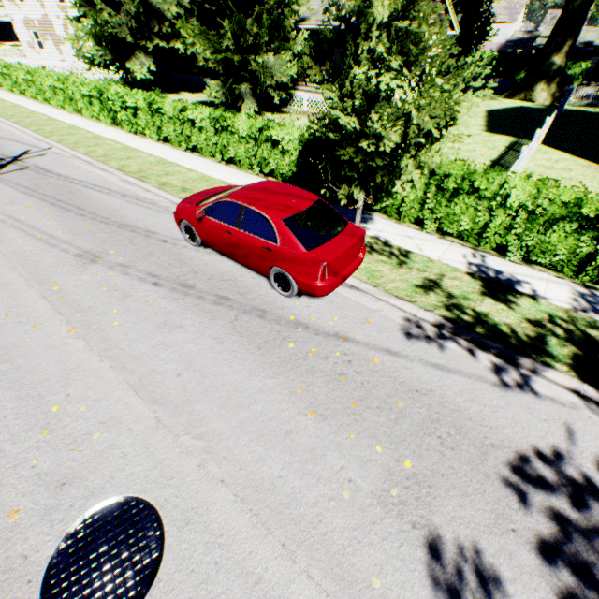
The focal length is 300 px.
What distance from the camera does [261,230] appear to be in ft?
19.3

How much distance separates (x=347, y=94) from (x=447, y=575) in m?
6.88

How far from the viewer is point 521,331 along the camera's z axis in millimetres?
5602

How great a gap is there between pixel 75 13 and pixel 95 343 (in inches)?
1600

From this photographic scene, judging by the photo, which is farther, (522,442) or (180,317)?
(180,317)

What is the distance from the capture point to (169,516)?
11.2 feet

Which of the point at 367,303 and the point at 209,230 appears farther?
the point at 209,230

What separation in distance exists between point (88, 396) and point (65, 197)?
816 cm

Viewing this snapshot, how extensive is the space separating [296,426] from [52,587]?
2.91 metres

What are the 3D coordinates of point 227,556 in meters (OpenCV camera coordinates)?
(-0.76, 2.72, 3.17)

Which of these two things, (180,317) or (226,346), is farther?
(180,317)

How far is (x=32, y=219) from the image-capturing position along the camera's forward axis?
846 cm

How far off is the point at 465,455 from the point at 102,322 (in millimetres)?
6352

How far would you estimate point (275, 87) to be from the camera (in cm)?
1856

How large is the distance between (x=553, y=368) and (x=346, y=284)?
389 centimetres

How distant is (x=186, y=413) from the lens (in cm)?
434

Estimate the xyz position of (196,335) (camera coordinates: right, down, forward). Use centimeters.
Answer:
(-188, 65, 544)

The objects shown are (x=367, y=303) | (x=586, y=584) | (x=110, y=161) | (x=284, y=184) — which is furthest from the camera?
(x=110, y=161)

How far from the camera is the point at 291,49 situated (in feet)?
54.5

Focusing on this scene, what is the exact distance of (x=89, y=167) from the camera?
38.5 ft

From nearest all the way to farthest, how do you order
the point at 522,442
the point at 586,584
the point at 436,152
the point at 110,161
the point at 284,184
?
the point at 586,584 → the point at 522,442 → the point at 436,152 → the point at 284,184 → the point at 110,161

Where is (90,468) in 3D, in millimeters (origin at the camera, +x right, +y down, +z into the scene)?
(-2627, 2122, 3762)

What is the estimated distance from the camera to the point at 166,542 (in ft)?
10.6
